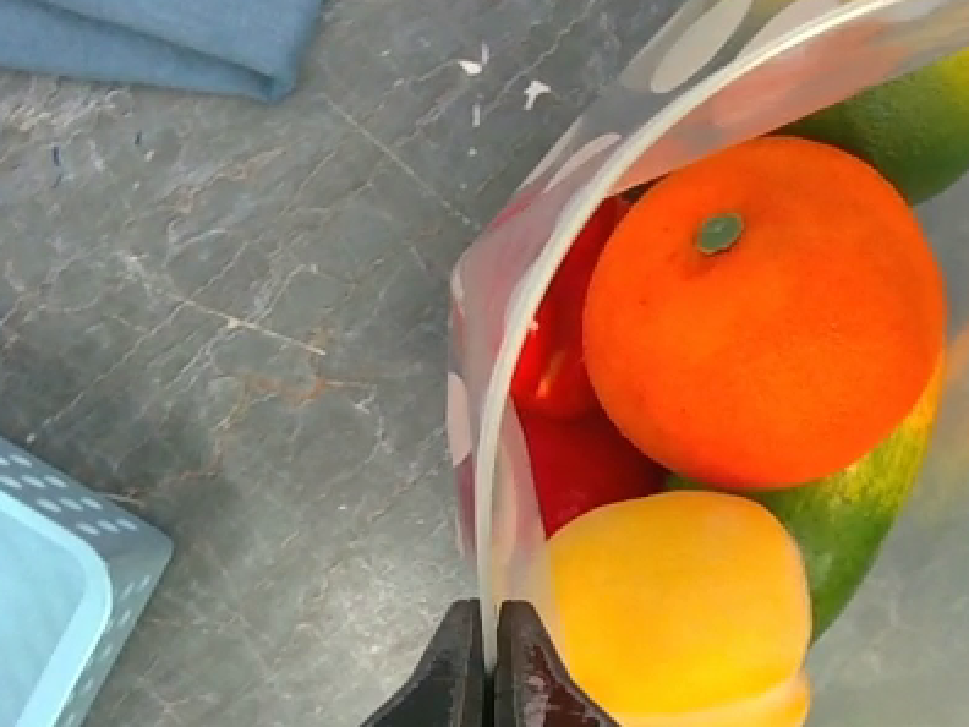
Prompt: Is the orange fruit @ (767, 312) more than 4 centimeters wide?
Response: Yes.

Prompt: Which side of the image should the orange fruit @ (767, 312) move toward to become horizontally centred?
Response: left

